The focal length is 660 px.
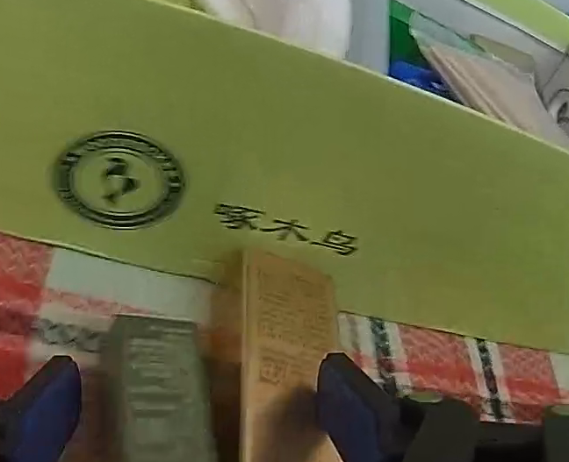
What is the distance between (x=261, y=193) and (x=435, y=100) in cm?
5.2

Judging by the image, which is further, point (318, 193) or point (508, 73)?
point (508, 73)

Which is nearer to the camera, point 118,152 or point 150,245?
point 118,152

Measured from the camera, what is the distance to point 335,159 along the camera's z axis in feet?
0.548

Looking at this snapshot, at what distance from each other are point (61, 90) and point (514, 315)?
17.5cm

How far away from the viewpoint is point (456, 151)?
16.8 centimetres

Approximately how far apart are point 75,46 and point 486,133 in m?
0.104

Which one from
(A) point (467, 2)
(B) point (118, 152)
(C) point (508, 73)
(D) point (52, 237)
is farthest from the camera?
(A) point (467, 2)

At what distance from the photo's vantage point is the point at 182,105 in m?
0.150

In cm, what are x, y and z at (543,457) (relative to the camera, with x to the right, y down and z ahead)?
(4.0, 3.4, 9.0)

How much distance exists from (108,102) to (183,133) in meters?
0.020

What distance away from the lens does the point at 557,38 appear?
1.051ft

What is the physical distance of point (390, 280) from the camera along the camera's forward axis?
20.7 centimetres

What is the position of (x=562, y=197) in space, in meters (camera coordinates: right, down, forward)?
(0.085, -0.009, 0.185)

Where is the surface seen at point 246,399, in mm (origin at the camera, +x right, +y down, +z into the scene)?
(-9, 40, 153)

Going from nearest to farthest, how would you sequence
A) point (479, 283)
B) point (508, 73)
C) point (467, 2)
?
point (479, 283), point (508, 73), point (467, 2)

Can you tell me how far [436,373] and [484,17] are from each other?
186 mm

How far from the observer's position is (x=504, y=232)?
0.194 m

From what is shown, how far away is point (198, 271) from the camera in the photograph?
0.639ft

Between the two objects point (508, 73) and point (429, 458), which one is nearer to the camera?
point (429, 458)

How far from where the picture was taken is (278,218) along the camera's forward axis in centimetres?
18.2

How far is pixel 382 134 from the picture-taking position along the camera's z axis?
162mm

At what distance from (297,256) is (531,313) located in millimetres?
99
